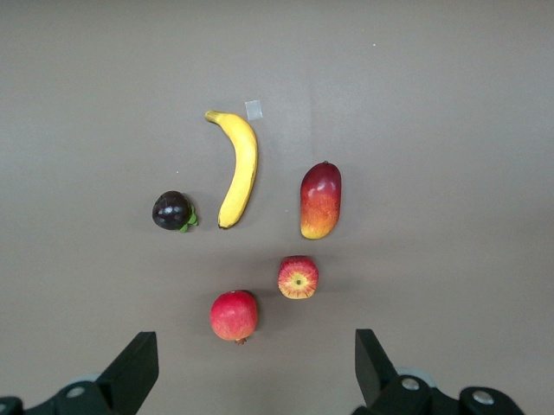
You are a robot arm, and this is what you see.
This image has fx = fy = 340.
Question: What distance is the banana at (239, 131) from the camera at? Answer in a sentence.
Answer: From the viewpoint of this photo, the banana at (239, 131) is 516 millimeters away.

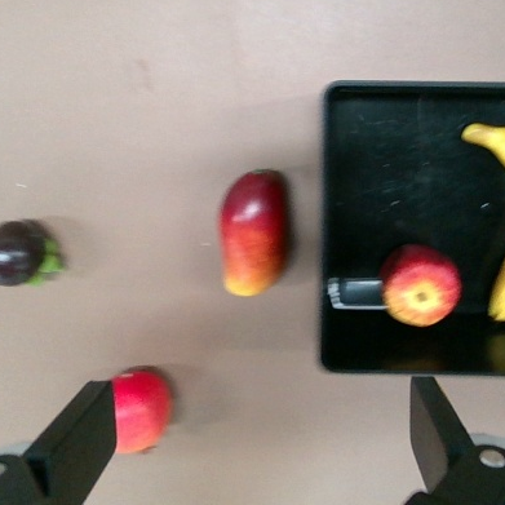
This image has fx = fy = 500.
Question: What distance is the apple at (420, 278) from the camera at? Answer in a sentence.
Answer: From the viewpoint of this photo, the apple at (420, 278) is 439 millimeters away.

